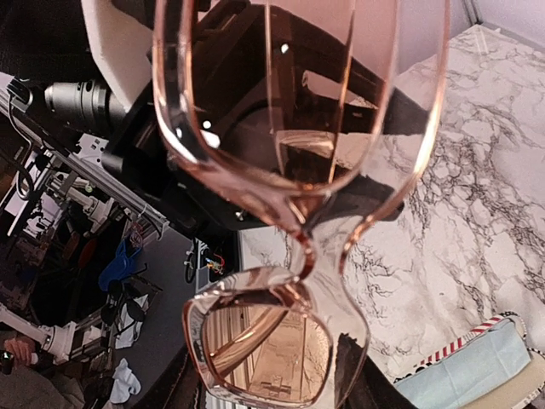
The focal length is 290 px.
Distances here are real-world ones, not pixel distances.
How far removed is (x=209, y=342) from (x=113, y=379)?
0.708 metres

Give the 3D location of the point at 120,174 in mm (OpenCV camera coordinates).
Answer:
(-49, -9, 90)

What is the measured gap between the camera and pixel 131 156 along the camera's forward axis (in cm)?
9.2

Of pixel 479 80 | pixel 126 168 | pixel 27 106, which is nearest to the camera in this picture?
pixel 126 168

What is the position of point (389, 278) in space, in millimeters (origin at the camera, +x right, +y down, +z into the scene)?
(157, 96, 341)

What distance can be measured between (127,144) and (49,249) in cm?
347.7

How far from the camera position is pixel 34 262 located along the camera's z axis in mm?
2402

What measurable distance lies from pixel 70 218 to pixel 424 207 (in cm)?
368.8

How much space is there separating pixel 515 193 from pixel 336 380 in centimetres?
36.9

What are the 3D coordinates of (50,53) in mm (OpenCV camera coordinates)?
(-99, -69, 98)

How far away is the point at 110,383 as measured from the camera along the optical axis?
53.3 cm

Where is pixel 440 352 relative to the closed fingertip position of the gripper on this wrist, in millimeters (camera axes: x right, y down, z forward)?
(165, 90, 126)

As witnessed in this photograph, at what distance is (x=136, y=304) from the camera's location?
632mm

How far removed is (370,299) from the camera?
13.39 inches

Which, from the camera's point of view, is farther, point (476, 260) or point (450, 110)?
point (450, 110)

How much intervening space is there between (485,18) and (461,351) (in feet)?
2.343

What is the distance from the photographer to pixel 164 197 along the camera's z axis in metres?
0.108

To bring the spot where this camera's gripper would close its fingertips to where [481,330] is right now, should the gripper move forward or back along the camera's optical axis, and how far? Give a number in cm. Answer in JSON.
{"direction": "forward", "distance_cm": 10.7}

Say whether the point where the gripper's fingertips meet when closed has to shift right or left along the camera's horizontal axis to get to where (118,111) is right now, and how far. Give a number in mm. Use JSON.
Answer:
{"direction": "left", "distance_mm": 70}

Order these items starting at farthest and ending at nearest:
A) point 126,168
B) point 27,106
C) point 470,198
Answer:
point 470,198
point 27,106
point 126,168

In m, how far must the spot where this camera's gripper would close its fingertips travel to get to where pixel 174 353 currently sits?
0.501

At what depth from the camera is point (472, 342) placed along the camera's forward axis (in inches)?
8.38

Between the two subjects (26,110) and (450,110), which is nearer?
(26,110)

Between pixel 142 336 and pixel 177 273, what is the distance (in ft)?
0.582

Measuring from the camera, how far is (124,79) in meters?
0.086

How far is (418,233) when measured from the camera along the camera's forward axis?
0.348 meters
